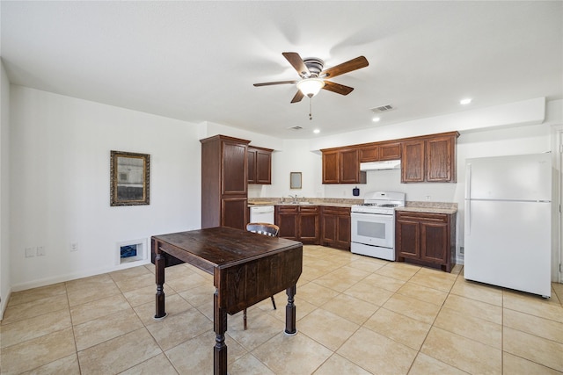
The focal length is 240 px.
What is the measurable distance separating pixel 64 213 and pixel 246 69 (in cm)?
310

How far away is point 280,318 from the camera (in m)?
2.33

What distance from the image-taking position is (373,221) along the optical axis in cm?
428

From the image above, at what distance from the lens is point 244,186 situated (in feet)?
15.2

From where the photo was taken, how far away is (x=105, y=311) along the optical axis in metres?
2.45

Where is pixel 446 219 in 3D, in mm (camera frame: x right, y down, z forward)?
(2469, 487, 3568)

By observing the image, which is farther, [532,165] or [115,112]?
[115,112]

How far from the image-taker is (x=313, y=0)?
5.13 feet

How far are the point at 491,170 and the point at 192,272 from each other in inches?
169

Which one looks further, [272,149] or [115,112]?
[272,149]

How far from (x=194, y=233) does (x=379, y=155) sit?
12.0 feet

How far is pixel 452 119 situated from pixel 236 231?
3.77 meters

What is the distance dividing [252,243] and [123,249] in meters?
2.92

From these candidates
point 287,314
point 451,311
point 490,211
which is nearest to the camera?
point 287,314

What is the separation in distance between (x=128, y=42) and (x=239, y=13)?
3.49ft

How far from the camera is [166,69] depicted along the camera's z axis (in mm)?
2500

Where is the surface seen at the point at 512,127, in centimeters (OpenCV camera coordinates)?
(346, -90, 357)

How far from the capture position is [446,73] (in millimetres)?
2518

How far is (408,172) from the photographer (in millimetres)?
4207

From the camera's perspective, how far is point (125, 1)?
1585mm

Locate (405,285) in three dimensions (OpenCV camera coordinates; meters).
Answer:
(1.62, 1.28, 3.10)

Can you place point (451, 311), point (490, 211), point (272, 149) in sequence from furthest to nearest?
point (272, 149)
point (490, 211)
point (451, 311)
